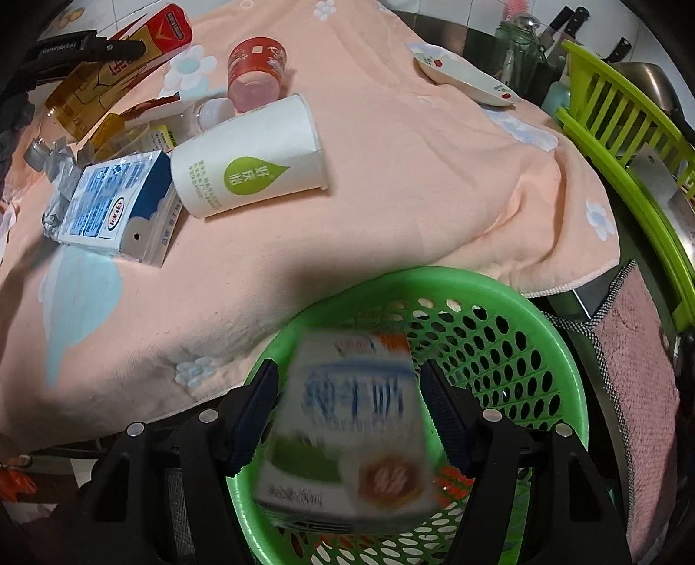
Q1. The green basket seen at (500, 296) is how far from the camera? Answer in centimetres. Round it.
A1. 18cm.

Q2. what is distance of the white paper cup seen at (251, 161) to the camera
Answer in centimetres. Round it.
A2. 12cm.

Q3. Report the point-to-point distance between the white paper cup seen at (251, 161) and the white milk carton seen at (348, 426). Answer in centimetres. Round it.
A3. 13cm.

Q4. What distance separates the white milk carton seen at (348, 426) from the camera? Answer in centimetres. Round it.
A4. 8cm.

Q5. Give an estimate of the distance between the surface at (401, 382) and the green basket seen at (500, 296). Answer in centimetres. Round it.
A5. 13cm.

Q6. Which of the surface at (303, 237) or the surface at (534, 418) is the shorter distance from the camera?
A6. The surface at (303, 237).

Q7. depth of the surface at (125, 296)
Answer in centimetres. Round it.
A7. 13cm.

